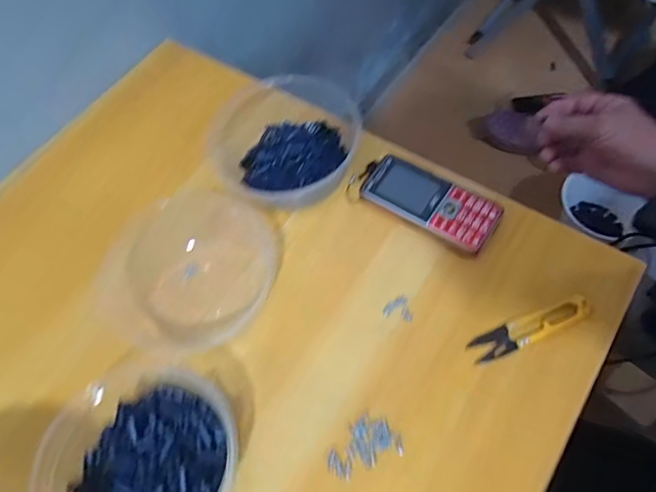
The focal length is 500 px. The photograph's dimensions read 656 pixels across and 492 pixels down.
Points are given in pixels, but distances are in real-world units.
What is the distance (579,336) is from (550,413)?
6.8cm

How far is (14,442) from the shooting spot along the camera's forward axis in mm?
429

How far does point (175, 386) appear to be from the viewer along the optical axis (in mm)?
383

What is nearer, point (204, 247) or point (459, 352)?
point (459, 352)

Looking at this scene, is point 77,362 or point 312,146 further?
point 312,146

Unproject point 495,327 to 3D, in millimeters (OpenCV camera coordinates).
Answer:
(143, 68, 414)

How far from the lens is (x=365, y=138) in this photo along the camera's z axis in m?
0.51

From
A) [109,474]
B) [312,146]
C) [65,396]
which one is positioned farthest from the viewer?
[312,146]

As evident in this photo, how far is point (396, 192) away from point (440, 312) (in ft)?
0.39

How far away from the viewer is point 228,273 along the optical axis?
1.541 ft

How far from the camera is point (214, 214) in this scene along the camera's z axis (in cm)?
47.2

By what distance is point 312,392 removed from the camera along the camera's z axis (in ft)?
1.36

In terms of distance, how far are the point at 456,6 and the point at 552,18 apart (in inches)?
10.17

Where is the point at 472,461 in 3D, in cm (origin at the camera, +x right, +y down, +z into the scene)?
(11.4, 16.8, 38.4)

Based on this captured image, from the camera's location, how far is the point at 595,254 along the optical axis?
429 millimetres

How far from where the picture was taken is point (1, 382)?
431 millimetres

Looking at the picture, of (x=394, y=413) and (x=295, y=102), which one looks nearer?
(x=394, y=413)

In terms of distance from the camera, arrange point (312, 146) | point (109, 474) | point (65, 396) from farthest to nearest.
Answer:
point (312, 146) > point (65, 396) > point (109, 474)

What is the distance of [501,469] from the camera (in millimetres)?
378

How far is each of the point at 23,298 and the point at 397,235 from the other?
12.69 inches

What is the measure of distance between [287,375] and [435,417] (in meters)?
0.13

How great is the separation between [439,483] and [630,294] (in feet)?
0.72

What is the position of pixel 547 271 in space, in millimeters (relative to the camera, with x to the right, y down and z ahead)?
(192, 21, 422)
